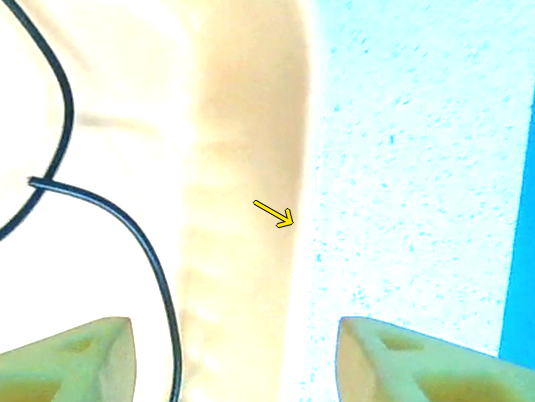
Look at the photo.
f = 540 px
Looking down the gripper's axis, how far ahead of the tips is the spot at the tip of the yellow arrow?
Approximately 62 mm
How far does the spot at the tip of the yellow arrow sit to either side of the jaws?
Right by 16 mm
